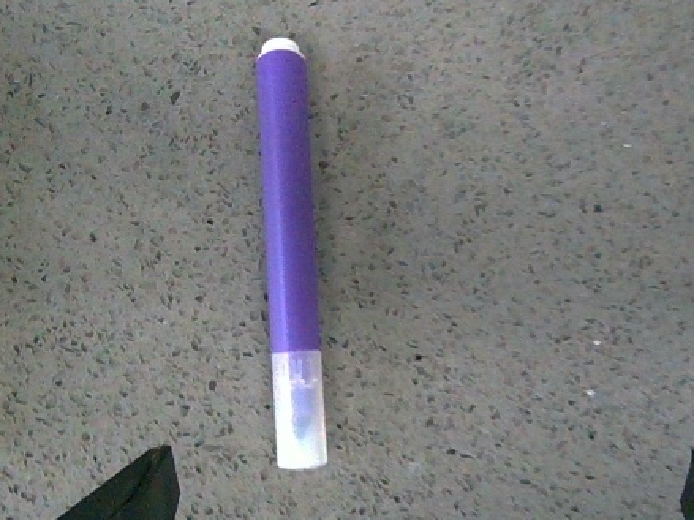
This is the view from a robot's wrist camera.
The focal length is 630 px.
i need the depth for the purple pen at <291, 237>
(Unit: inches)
Approx. 7.6in
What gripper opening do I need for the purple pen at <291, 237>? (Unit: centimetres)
Approx. 1.5cm
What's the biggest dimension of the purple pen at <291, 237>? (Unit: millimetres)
Approx. 133mm
